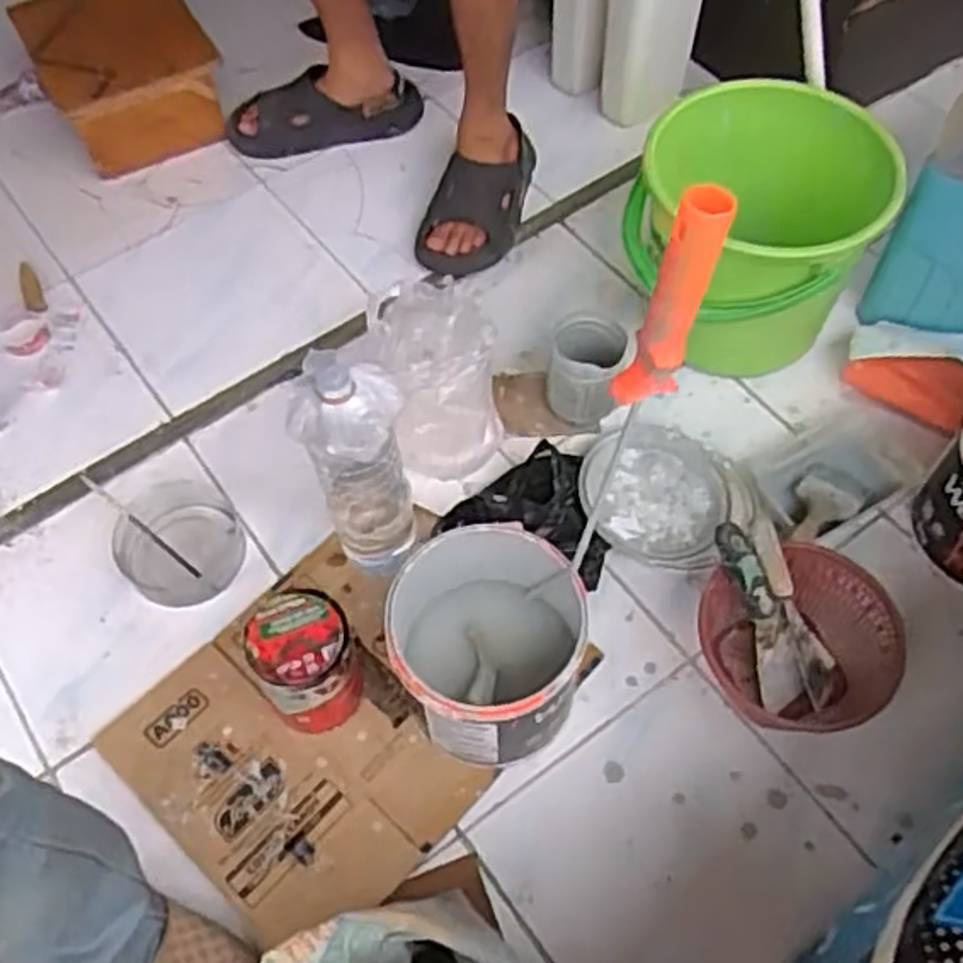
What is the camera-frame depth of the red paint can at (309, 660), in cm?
95.2
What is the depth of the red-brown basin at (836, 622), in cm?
98.3
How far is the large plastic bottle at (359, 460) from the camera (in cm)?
94.4
